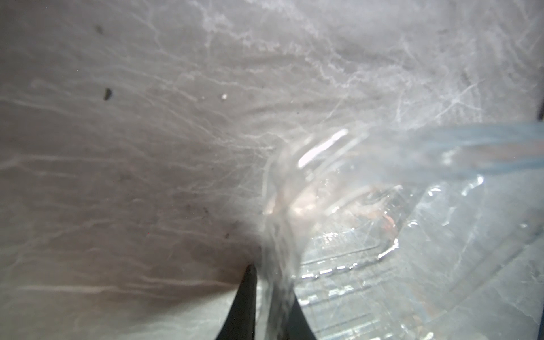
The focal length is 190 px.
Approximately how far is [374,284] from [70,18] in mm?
183

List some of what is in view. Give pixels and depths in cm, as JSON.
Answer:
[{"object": "grey marbled tabletop", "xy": [118, 148], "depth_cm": 7.1}, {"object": "clamshell container", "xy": [353, 265], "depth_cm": 11.2}]

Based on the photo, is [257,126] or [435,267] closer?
[257,126]

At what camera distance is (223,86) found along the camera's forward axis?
76 mm

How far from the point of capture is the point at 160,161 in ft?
0.25

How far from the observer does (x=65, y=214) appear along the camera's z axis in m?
0.07

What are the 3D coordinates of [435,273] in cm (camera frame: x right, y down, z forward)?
(11.7, 6.9, 13.2)

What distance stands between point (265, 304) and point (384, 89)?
0.12 m

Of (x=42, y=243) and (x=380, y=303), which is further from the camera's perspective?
(x=380, y=303)

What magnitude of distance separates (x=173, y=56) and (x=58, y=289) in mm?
98

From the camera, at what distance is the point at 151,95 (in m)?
0.07

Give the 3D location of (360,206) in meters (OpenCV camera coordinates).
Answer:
(0.051, 0.020, 0.104)

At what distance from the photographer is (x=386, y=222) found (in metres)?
0.11

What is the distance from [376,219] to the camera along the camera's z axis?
0.11 m

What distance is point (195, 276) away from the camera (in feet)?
0.30

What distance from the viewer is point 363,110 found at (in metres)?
0.09

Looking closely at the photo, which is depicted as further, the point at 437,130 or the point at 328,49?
the point at 437,130

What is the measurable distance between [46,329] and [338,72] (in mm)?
161
